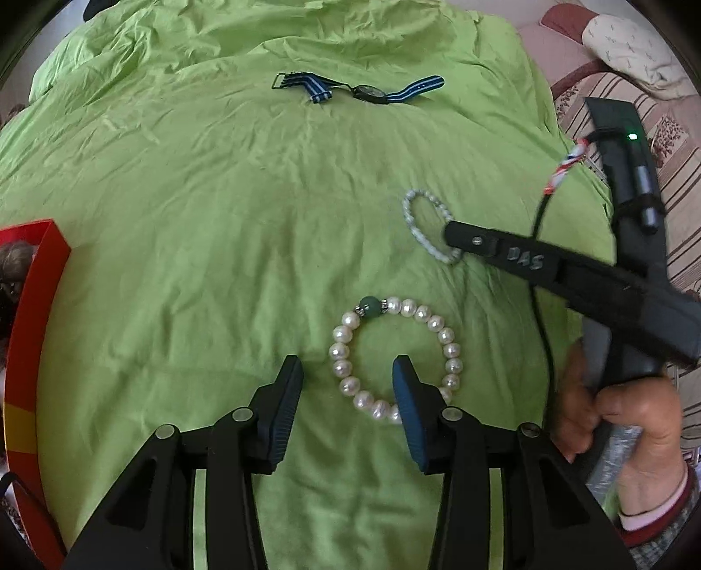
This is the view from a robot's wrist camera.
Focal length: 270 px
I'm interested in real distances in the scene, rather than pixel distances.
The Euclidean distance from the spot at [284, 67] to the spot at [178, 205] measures 267 millimeters.
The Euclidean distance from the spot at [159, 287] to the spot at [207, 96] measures 231 millimeters.
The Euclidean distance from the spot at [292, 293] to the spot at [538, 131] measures 444 millimeters.
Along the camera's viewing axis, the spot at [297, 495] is 88 millimeters out.
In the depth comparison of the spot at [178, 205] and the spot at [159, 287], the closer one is the spot at [159, 287].
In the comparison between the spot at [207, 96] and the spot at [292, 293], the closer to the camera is the spot at [292, 293].
